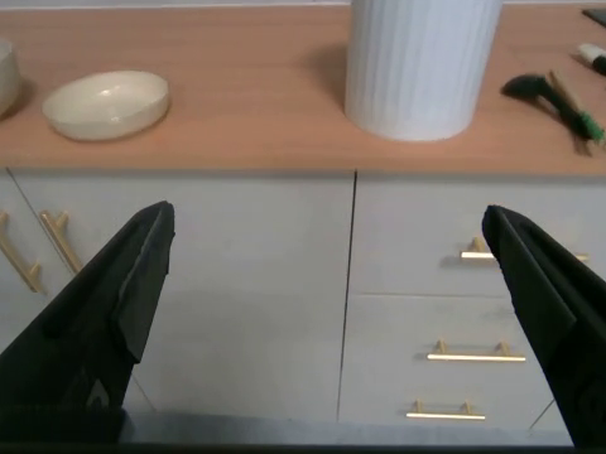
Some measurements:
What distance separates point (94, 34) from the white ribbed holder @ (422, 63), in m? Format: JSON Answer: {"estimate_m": 0.531}
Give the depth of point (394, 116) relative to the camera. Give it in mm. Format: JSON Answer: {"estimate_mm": 425}
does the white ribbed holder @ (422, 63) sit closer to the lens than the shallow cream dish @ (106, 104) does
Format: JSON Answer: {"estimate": true}
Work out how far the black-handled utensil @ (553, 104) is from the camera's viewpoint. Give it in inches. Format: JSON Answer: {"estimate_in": 18.0}
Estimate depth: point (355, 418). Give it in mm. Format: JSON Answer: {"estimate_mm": 978}
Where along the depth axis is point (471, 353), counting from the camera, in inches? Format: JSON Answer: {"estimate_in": 28.9}
